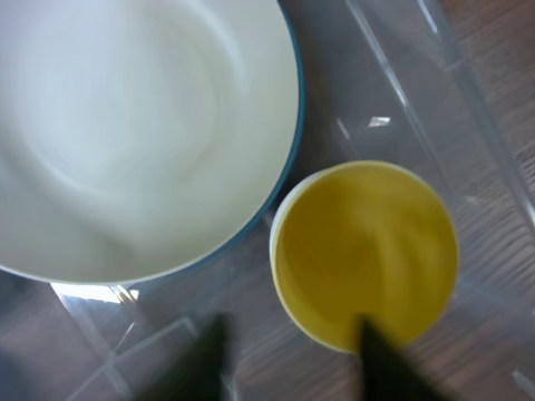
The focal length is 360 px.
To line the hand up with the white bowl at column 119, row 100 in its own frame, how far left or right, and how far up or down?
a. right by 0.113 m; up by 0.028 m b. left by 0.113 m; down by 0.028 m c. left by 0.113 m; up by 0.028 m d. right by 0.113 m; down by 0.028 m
c. left by 0.113 m; up by 0.028 m
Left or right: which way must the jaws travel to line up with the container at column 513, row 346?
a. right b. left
a. right
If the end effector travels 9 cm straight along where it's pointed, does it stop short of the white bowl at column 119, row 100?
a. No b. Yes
b. Yes
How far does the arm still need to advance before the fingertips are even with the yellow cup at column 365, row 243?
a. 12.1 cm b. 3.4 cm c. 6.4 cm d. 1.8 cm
c. 6.4 cm
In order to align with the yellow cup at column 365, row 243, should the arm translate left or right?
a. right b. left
a. right
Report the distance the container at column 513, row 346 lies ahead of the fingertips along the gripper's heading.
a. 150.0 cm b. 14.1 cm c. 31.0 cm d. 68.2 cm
b. 14.1 cm
